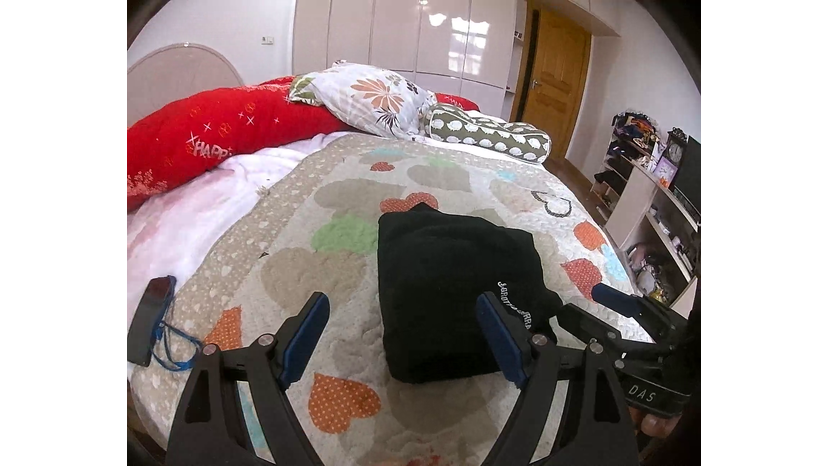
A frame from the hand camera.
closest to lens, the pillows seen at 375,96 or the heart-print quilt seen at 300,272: heart-print quilt
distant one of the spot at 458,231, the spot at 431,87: spot at 431,87
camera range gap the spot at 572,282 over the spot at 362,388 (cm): 9.2
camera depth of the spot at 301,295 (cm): 20.6
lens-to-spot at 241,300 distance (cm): 18.7
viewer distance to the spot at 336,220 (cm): 30.0
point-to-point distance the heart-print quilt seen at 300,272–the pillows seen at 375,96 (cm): 54.5
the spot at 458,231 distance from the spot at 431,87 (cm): 193.8
